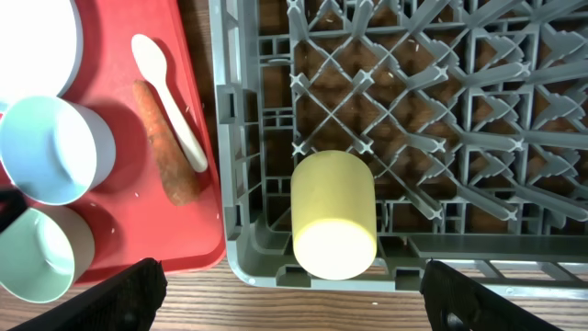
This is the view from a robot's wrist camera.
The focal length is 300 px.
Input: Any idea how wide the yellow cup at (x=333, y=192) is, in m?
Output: around 0.059 meters
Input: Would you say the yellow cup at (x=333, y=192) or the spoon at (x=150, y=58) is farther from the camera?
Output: the spoon
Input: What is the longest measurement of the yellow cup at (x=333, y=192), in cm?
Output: around 9.2 centimeters
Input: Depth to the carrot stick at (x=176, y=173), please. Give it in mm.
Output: around 308 millimeters
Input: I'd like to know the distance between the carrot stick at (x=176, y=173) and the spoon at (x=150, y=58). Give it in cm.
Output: around 12.8 centimeters
